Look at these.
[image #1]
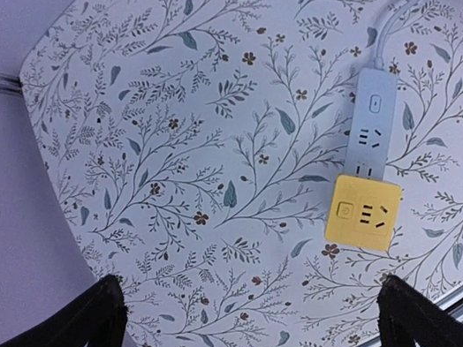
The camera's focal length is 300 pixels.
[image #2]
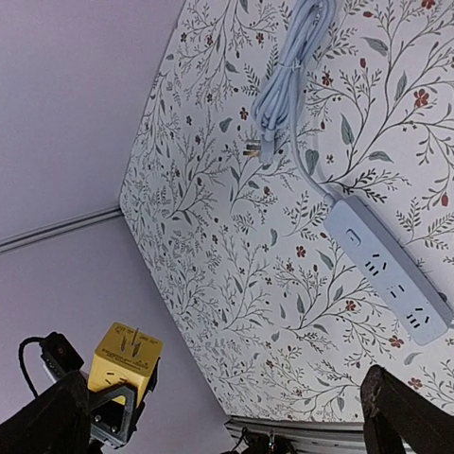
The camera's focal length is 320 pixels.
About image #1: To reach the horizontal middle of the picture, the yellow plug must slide left.
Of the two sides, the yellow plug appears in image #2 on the left.
